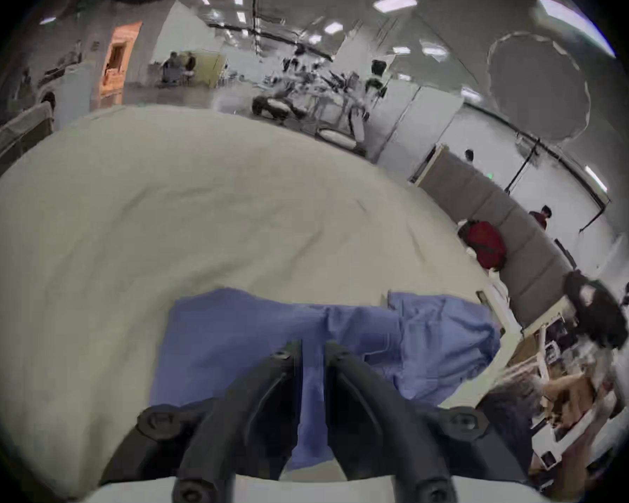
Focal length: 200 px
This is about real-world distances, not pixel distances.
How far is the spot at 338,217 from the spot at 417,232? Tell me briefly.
316 millimetres
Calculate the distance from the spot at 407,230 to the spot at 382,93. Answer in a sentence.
The distance is about 2443 millimetres.
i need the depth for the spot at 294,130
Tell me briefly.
Looks like 3002 millimetres.
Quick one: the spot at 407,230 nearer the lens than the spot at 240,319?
Nope.
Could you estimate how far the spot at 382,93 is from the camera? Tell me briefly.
Estimated at 1905 millimetres.
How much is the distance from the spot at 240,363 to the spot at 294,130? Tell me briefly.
Around 3608 millimetres, point to point.
